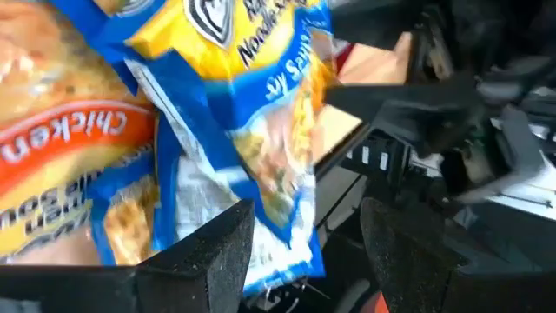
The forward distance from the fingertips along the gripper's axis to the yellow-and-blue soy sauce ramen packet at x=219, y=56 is 22 mm.
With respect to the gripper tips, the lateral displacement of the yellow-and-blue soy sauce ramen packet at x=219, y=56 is 34 mm to the left.
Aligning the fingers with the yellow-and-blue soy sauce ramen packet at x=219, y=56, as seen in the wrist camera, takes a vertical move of 56 mm up.
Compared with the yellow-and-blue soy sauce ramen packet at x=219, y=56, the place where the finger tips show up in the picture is lower.
